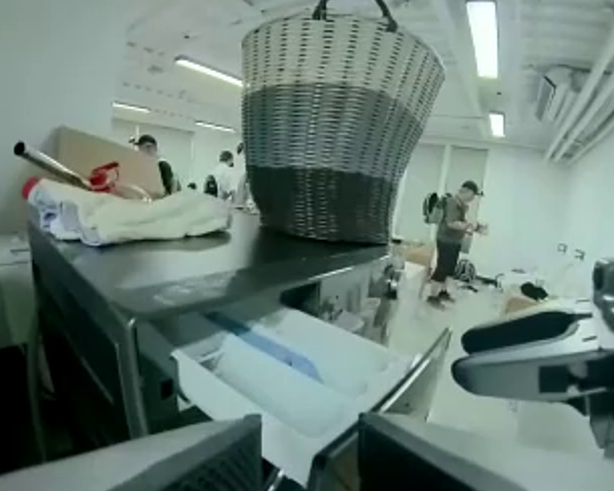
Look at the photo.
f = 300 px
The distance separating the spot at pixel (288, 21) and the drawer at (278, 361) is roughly 21.7 inches.
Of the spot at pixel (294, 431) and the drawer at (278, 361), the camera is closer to the spot at pixel (294, 431).
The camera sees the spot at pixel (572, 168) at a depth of 135.1 inches.
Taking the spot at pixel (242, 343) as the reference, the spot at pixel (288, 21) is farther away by 8.1 inches.
